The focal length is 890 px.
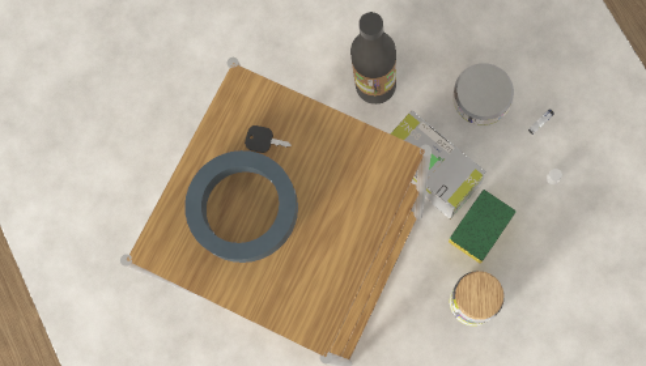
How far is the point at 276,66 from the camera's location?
1.328m

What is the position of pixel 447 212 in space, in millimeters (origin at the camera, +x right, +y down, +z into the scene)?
(172, 41, 1227)

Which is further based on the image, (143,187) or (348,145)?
(143,187)

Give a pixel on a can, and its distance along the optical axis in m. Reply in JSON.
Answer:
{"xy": [483, 94], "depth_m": 1.256}

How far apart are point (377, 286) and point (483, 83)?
1.067 feet

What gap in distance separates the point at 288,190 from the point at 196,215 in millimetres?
92

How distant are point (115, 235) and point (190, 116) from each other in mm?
201

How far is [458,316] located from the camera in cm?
118.4

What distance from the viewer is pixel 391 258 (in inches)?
48.82

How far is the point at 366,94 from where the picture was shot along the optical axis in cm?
126.8

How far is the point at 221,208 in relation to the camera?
2.966 feet

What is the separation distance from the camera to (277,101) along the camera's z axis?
0.923 m

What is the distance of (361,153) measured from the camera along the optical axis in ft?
2.966

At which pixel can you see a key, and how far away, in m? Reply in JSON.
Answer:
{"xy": [262, 139], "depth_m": 0.913}

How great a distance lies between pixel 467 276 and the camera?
1.129 metres

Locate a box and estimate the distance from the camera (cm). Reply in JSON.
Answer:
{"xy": [445, 166], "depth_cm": 119.4}

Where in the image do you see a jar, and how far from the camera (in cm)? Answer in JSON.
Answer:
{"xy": [476, 298], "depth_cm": 112.2}

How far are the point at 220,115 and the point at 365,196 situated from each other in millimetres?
172

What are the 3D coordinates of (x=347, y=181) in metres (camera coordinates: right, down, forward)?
(0.024, -0.002, 0.899)
